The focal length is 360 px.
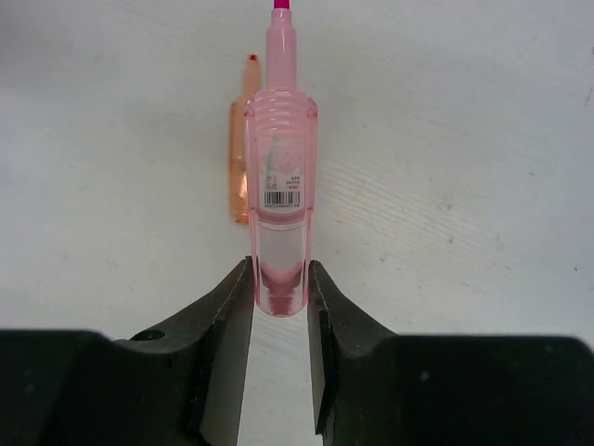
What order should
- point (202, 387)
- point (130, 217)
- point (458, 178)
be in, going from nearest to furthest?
1. point (202, 387)
2. point (458, 178)
3. point (130, 217)

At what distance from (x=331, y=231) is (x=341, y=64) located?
117 mm

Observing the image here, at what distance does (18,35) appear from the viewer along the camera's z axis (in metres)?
0.28

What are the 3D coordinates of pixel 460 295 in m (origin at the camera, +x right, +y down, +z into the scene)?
(0.111, 0.046, 0.246)

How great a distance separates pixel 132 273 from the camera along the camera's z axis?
0.27 metres

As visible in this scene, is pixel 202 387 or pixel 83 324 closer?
pixel 202 387

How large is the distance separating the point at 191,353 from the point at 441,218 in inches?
8.77

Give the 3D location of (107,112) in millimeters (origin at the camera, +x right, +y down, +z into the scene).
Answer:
(-143, -87, 271)

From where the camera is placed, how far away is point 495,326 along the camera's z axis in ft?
0.80

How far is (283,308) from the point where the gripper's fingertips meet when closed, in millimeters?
17

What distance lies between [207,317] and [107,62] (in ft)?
0.87

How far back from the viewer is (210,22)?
0.26 m

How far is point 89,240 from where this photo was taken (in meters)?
0.27

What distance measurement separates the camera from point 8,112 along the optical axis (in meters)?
0.28

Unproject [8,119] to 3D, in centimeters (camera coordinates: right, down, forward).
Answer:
(-22.4, -8.5, 27.9)

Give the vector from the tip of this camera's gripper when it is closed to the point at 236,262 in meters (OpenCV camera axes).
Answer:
(-0.038, 0.008, 0.112)

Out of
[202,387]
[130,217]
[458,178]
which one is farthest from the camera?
[130,217]

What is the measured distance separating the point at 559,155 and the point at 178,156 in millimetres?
263

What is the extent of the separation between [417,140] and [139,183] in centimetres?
20.2

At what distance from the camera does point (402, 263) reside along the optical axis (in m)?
0.25

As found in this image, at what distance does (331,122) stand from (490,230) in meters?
0.13

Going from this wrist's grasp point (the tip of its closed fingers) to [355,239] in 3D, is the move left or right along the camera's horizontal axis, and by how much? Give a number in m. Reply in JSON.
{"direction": "right", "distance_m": 0.046}

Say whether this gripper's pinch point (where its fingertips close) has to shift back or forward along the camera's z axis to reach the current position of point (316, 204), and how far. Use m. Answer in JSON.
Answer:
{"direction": "forward", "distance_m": 0.106}

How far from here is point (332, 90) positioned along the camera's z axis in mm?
254

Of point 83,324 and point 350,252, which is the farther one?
point 83,324

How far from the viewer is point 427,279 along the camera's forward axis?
0.25 meters

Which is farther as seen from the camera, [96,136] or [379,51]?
[96,136]
